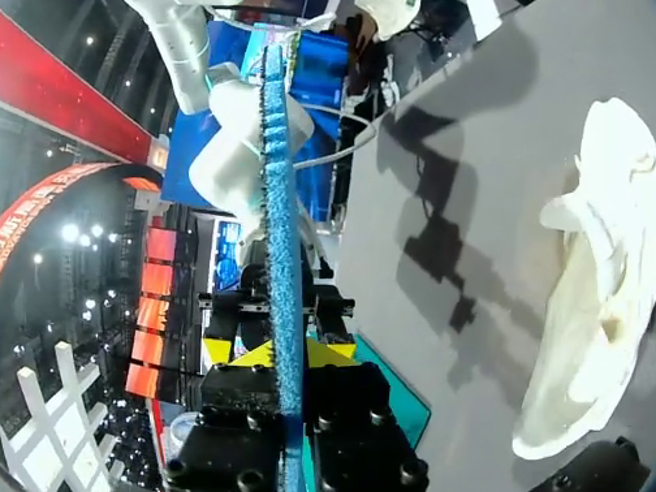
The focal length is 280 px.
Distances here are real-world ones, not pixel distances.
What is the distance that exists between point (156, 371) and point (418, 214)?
769.9 centimetres

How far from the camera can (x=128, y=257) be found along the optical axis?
5723 millimetres

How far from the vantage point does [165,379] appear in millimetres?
5778

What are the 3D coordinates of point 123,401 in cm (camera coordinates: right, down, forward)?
(-527.0, 419.4, 486.5)

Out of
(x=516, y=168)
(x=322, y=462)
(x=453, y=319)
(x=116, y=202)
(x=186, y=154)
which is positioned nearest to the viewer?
(x=322, y=462)

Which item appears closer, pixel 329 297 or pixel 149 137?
pixel 329 297

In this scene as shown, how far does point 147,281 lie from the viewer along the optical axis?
5.955 m

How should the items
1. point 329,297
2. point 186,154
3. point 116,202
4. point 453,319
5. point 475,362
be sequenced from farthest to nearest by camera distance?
point 116,202
point 186,154
point 453,319
point 475,362
point 329,297

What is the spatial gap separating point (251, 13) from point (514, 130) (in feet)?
19.627

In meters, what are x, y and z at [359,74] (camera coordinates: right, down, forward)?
(0.460, -2.251, 3.127)

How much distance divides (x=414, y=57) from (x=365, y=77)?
49.54 inches

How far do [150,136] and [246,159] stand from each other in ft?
22.545

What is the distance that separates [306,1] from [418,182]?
217.71 inches

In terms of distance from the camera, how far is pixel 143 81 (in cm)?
466.5

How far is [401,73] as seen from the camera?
2.077 metres

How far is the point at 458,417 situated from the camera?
1.012 ft

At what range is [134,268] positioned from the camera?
581.4cm

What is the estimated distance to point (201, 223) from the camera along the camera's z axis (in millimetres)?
6492

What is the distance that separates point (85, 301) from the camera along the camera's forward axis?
13.525 ft

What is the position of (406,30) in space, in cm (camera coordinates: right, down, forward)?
(60.4, -153.6, 147.6)

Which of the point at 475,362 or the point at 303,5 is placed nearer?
the point at 475,362

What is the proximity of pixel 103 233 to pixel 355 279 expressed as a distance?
20.847ft
